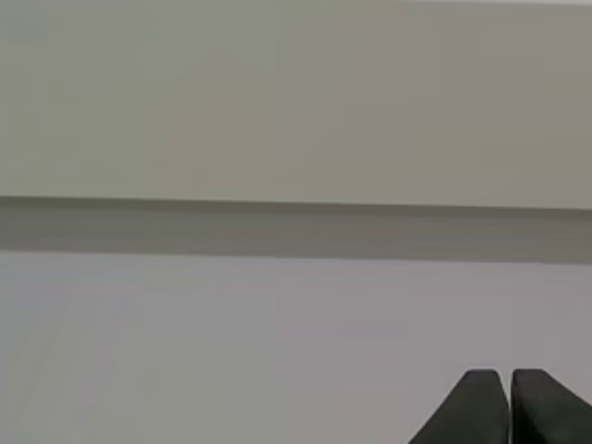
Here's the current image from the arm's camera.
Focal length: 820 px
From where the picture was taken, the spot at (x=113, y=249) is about 57.2 cm away.
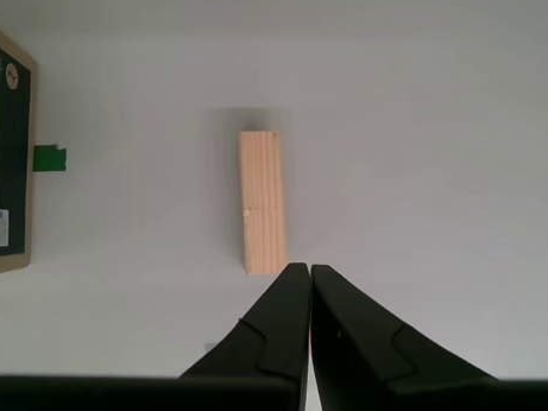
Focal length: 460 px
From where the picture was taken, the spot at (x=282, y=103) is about 31.4 cm away.
